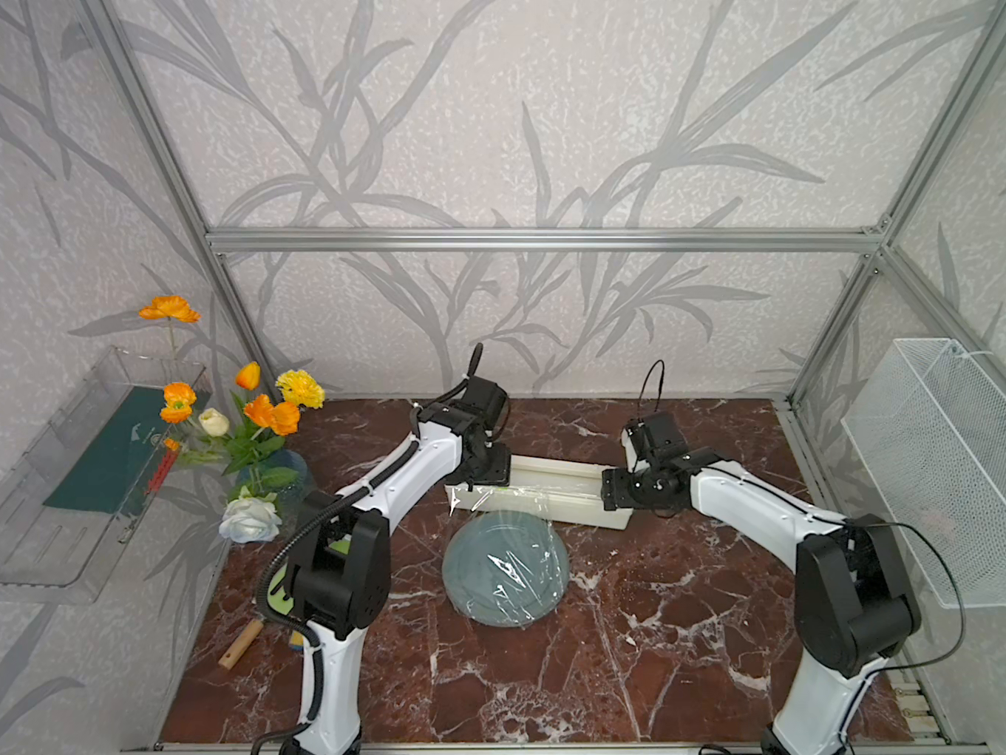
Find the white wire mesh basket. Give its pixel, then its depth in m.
(1001, 528), 0.617 m
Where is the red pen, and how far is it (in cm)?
(165, 466), 70.8 cm
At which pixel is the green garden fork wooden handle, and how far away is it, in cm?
(247, 634), 87.0 cm
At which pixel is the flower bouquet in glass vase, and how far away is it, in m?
(255, 449), 0.854 m
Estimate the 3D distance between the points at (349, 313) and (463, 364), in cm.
25.9
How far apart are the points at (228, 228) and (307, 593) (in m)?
0.726
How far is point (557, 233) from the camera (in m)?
0.969
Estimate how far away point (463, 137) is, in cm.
85.4
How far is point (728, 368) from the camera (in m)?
1.223
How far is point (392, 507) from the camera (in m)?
0.568
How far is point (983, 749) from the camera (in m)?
0.788
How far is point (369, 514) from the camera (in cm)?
54.3
